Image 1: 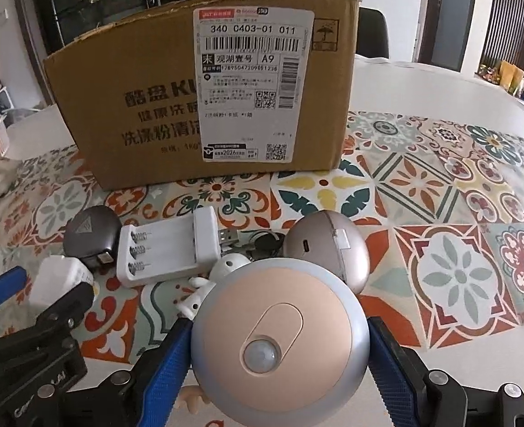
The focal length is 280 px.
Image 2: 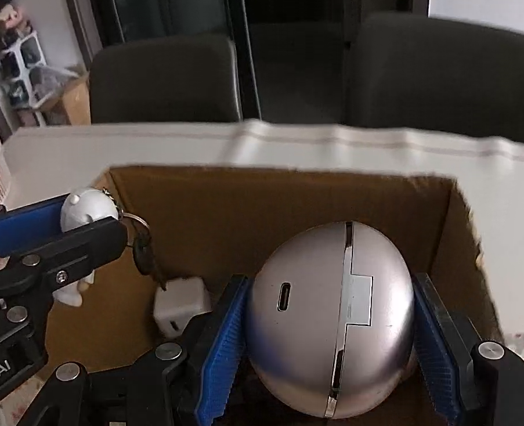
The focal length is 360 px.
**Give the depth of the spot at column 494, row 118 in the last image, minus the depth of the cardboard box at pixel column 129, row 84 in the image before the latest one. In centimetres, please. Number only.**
35.2

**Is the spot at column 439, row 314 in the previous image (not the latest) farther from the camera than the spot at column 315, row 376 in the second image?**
Yes

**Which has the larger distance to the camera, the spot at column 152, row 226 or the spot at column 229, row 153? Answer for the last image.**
spot at column 229, row 153

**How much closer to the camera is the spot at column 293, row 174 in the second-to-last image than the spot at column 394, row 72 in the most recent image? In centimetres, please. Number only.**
33.1

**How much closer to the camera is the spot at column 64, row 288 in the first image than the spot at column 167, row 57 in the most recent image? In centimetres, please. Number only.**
43.6

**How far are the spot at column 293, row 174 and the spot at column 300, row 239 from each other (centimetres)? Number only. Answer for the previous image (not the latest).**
9.9

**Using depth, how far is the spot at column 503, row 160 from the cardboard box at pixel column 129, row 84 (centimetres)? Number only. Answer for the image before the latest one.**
42.6

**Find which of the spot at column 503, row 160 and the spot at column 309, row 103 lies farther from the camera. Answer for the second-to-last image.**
spot at column 503, row 160

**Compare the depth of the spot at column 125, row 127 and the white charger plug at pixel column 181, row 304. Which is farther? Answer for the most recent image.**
spot at column 125, row 127

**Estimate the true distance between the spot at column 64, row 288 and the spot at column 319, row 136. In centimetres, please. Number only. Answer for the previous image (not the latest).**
22.6

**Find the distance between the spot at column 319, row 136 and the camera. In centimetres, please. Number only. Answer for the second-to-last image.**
22.7

